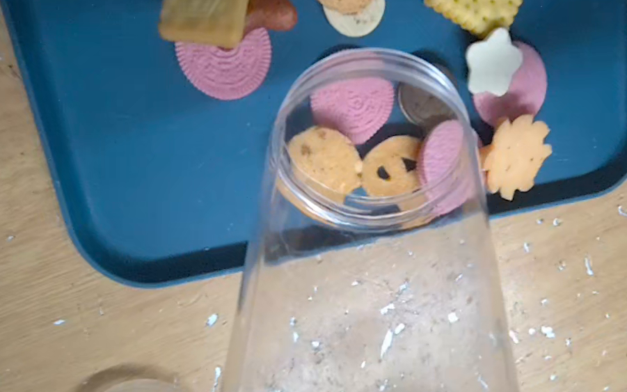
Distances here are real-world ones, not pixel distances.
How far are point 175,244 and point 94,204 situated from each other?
40 mm

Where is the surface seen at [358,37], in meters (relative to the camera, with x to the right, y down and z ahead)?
(0.024, -0.073, 0.235)

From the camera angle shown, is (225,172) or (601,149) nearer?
(225,172)

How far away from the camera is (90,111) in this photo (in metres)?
0.23

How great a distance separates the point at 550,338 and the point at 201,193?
9.01 inches

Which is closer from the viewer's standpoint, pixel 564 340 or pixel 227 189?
pixel 227 189

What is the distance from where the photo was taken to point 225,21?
7.90 inches

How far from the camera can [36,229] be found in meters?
0.24

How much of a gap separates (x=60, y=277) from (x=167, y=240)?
0.05m

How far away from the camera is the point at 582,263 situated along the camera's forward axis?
0.28 m

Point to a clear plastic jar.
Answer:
(365, 342)

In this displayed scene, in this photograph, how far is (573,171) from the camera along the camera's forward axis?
0.26 meters

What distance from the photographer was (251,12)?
0.21 metres

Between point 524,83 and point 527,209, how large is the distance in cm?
6.5

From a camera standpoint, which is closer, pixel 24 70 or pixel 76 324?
pixel 24 70

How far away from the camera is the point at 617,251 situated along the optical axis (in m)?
0.28

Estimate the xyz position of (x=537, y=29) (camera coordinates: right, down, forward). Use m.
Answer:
(0.122, -0.084, 0.246)

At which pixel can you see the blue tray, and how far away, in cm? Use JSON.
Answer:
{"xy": [82, 90], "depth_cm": 22.6}

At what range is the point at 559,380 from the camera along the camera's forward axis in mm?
290
